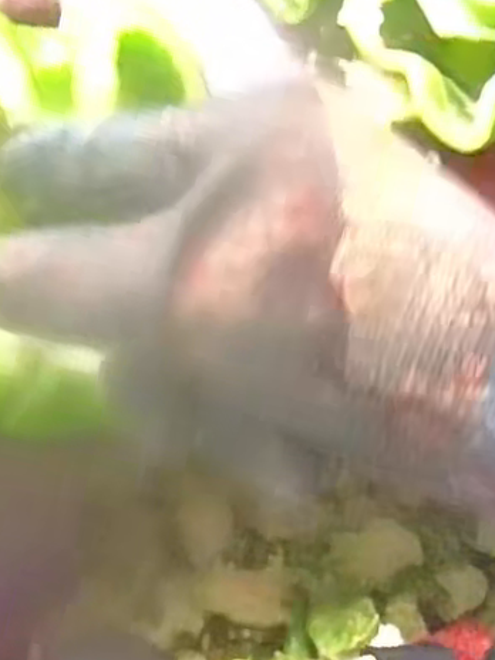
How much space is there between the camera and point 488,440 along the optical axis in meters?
0.15

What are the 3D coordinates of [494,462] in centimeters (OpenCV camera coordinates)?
(4.2, 2.3, 15.1)

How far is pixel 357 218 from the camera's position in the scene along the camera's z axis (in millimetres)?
153

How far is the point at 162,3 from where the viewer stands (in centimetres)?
48.2

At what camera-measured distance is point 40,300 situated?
174 mm

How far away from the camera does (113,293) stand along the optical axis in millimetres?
168

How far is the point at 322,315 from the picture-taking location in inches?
6.04

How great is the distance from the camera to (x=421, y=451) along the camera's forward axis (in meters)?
0.15

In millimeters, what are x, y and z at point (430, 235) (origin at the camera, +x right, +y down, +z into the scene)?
(31, -16, 154)

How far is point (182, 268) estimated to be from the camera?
163 millimetres

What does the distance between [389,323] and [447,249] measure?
0.02 m

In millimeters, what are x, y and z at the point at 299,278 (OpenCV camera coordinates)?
(9, -9, 155)

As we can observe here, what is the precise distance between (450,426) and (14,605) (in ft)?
0.47

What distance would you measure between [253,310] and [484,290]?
3.9cm

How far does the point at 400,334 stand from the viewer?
152 millimetres

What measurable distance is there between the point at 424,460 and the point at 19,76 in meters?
0.13
